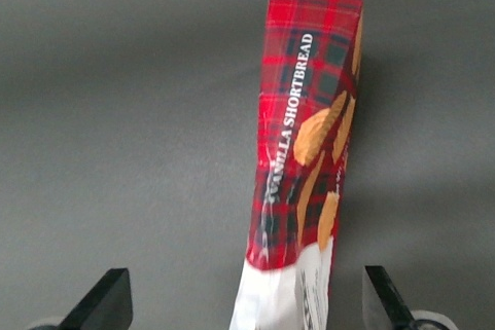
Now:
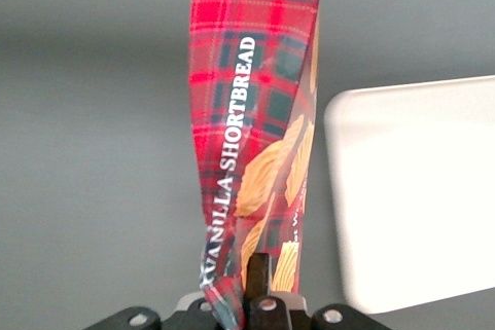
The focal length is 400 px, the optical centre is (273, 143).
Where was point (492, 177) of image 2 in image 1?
out of view
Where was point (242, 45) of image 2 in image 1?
moved
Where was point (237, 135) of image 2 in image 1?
moved
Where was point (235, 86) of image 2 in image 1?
moved
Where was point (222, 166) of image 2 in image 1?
moved
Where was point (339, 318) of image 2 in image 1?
on the gripper
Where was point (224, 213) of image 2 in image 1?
moved
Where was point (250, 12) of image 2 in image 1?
moved
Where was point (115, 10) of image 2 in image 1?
out of view
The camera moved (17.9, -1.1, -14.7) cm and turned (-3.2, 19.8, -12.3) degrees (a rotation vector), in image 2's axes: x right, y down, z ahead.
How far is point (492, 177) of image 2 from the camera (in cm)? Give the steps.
Same point in image 1: out of view, so can't triangulate
Depth ≈ 51.1 cm
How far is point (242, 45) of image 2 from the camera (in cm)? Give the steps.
Same point in image 1: it moved, so can't triangulate
Depth ≈ 11.8 cm
